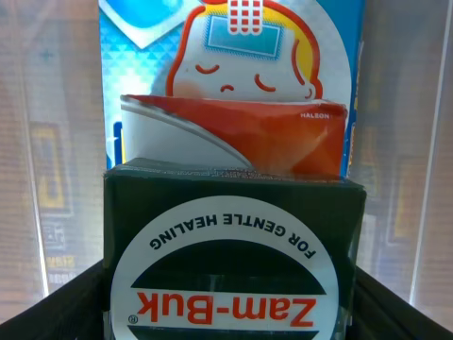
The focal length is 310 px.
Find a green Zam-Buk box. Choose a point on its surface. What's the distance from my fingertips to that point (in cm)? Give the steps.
Where the fingertips would meet: at (225, 281), depth: about 9.5 cm
Green Zam-Buk box: at (230, 244), depth: about 7.1 cm
Ahead = object depth - fingertip depth = 7.1 - 9.5 = -2.4 cm
Right of the fingertips: about 0.1 cm
Down from the fingertips: about -1.8 cm
Total distance = sqrt(ahead^2 + right^2 + down^2) = sqrt((-2.4)^2 + 0.1^2 + (-1.8)^2) = 3.0 cm
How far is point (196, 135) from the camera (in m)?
0.098
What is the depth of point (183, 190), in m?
0.070
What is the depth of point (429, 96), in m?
0.154
